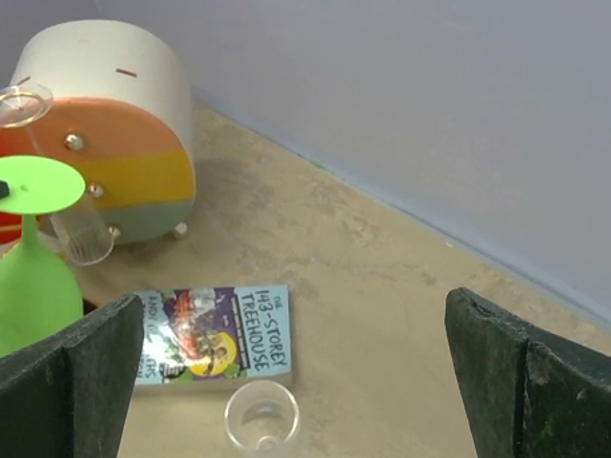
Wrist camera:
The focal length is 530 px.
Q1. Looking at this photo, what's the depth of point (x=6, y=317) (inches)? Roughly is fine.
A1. Roughly 16 in.

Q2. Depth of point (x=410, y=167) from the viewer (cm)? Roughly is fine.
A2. Point (x=410, y=167) sits about 74 cm away.

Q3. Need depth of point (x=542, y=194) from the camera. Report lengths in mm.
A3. Roughly 633 mm from the viewpoint.

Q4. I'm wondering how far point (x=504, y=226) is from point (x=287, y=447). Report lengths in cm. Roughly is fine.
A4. Close to 44 cm.

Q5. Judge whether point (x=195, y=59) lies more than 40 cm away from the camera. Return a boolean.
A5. true

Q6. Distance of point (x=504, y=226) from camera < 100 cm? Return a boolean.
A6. true

